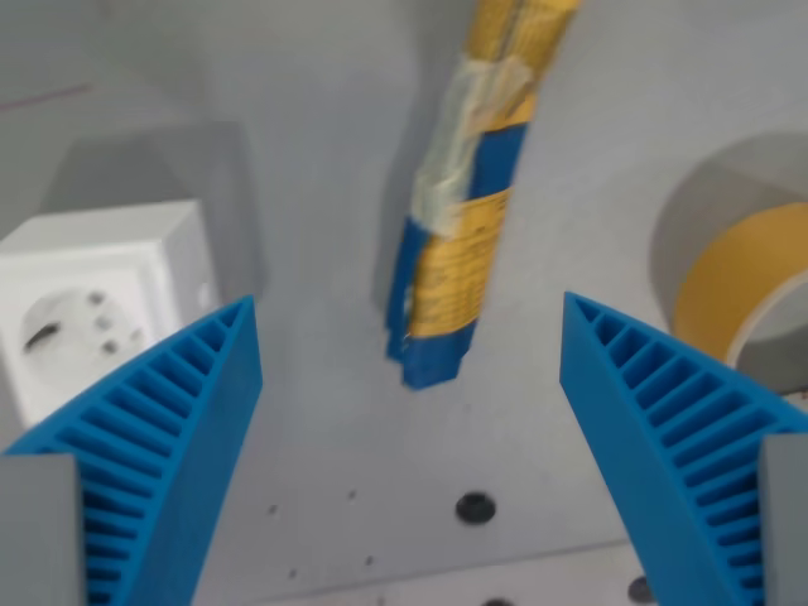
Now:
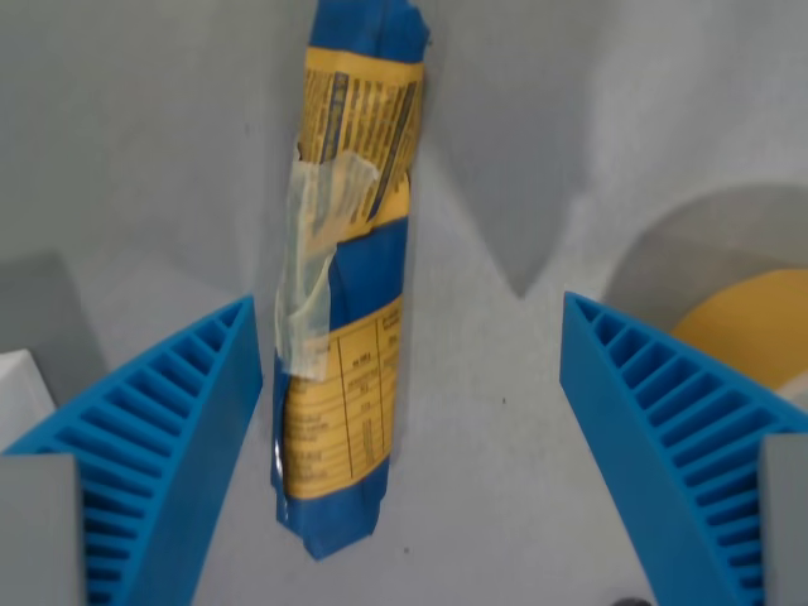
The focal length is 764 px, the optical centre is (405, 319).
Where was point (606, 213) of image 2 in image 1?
[676, 143]
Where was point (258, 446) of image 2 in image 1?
[363, 304]
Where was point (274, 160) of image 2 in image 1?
[426, 64]
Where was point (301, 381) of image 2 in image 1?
[436, 238]
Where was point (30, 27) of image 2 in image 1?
out of view
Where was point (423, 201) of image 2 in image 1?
[537, 114]
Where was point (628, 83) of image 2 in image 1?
[711, 41]
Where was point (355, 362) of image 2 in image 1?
[474, 231]
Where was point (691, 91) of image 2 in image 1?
[756, 54]
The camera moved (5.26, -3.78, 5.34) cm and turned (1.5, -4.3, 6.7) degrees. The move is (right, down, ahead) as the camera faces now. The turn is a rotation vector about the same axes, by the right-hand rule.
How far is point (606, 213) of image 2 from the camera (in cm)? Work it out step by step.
Same point in image 1: (676, 143)
Lens distortion: small
Without the rotation = (676, 143) rotated by (-1.5, 4.3, -6.7) degrees = (718, 125)
Parallax in x = 718 - 606 = 112 px
Pixels from centre = 718 - 405 = 313 px
Depth = (focal length * move right - pixels from centre * move ahead) / parallax = (764 * 5.26 - 313 * 5.34) / 112 = (4018.64 - 1671.42) / 112 = 2347.22 / 112 = 21.0 cm
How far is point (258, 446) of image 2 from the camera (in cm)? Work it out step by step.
Same point in image 1: (363, 304)
Lens distortion: small
Without the rotation = (363, 304) rotated by (-1.5, 4.3, -6.7) degrees = (420, 326)
Parallax in x = 420 - 258 = 162 px
Pixels from centre = 420 - 405 = 15 px
Depth = (focal length * move right - pixels from centre * move ahead) / parallax = (764 * 5.26 - 15 * 5.34) / 162 = (4018.64 - 80.1) / 162 = 3938.54 / 162 = 24.3 cm
